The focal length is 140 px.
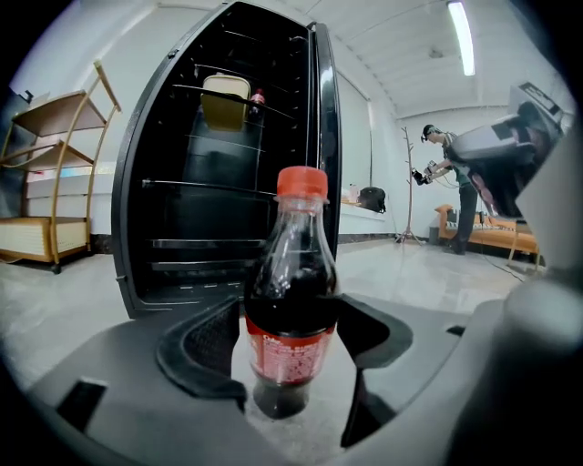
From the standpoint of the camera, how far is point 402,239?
1.660m

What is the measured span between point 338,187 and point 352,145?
1915 mm

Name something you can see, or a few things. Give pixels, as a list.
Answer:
- bottle [290, 310]
- yellow box [225, 101]

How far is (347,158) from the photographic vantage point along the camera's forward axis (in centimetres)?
157.5

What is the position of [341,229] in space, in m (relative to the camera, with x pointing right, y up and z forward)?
(0.482, 0.009, 1.255)

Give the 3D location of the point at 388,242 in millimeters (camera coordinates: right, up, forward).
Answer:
(1304, -157, 1595)

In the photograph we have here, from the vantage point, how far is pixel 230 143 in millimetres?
434

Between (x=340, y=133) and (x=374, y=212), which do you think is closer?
(x=340, y=133)

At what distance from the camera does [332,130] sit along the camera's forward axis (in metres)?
0.258

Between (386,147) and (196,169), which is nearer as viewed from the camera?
(196,169)

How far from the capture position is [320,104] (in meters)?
0.268

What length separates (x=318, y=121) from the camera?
27.7 cm

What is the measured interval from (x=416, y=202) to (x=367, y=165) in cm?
143.7

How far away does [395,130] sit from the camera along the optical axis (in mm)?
2195

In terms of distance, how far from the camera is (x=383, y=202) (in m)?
1.637

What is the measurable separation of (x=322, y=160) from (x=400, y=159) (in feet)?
11.041

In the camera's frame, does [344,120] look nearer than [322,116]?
No

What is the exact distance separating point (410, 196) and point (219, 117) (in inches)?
88.14
